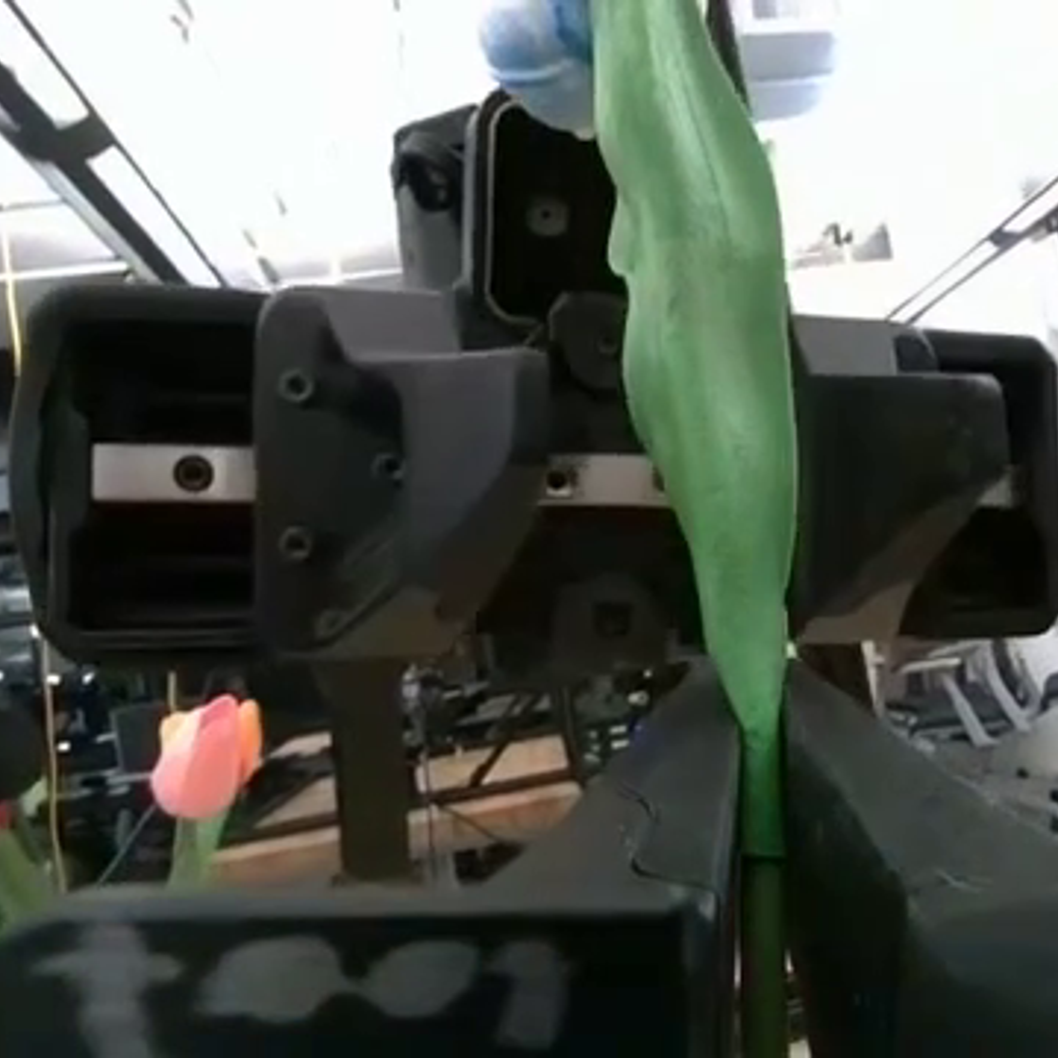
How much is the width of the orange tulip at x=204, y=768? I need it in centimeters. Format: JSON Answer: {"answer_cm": 3.6}
